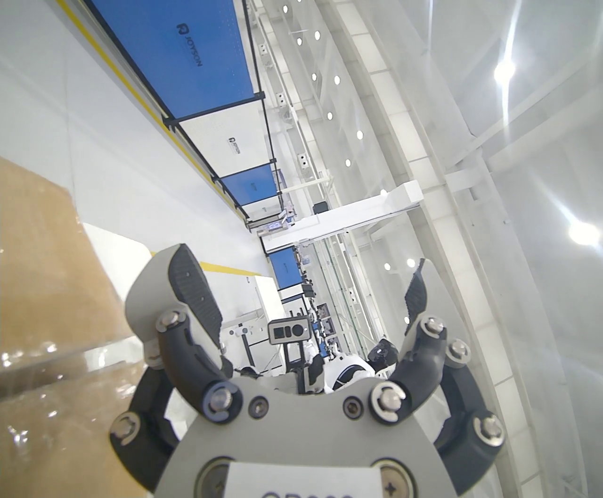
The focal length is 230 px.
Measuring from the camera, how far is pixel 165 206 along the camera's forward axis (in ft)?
6.48

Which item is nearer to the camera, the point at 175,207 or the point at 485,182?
the point at 175,207

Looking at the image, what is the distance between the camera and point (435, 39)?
20.060 feet

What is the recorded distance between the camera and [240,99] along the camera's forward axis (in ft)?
8.19

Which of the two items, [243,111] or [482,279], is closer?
[243,111]

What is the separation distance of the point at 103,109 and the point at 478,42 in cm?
822.2

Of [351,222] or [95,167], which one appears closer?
[95,167]

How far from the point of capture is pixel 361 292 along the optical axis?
30.729ft

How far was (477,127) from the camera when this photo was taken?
613.6 centimetres

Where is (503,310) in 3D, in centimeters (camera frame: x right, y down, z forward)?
(686.8, 216.9, 759.0)

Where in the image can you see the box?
(42,283)

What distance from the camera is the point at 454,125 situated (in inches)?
258.66

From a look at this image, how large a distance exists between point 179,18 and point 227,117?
43.94 inches

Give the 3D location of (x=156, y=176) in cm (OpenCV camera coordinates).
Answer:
(-134.8, -64.6, 194.8)

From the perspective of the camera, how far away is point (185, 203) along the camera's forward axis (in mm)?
2431

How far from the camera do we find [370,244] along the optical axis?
9.75 m

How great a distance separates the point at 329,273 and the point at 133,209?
8.56 meters

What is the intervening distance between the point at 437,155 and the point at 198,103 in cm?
748.9
